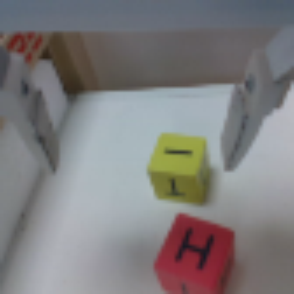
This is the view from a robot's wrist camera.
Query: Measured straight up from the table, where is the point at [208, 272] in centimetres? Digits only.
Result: 3.4
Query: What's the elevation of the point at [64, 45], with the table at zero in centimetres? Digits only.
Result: 4.4
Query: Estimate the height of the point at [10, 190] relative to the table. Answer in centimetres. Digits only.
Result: 2.4
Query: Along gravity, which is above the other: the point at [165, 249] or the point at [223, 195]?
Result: point at [165, 249]
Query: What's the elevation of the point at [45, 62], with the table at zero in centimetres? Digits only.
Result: 5.4
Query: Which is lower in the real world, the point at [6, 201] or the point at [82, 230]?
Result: point at [82, 230]
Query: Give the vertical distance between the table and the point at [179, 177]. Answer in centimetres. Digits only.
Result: 3.4
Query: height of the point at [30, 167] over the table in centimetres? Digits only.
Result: 1.6
